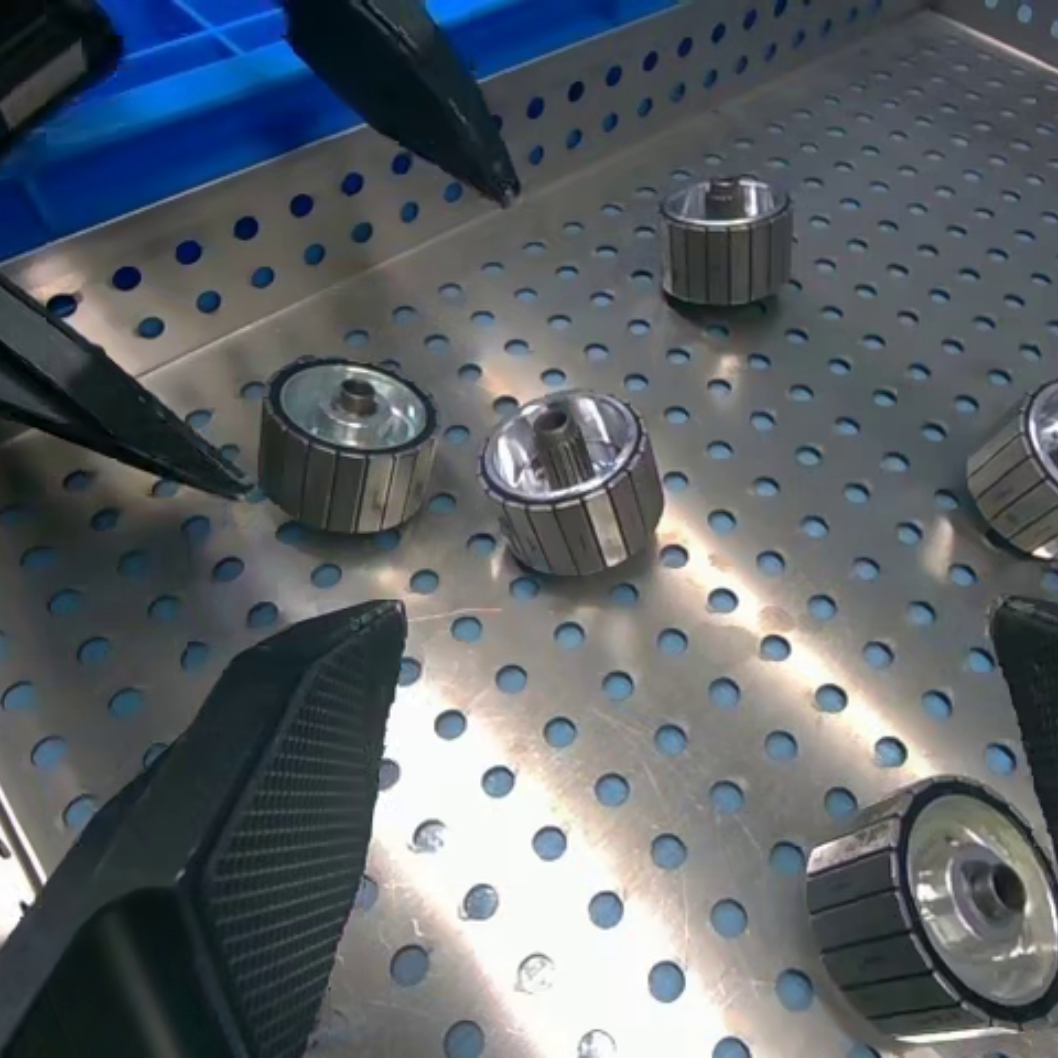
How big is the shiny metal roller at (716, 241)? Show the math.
True span ≈ 3.9 cm
Endpoints: (662, 241), (792, 241)
Apparent span = 792 − 662 = 130 px
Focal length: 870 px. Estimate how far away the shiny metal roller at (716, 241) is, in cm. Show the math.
Depth = focal length × true span / apparent span = 870 × 3.9 / 130 = 26.1 cm
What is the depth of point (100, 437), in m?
0.135
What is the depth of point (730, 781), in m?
0.185
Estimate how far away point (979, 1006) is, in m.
0.130
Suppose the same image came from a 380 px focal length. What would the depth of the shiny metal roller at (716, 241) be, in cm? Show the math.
Depth = focal length × true span / apparent span = 380 × 3.9 / 130 = 11.4 cm
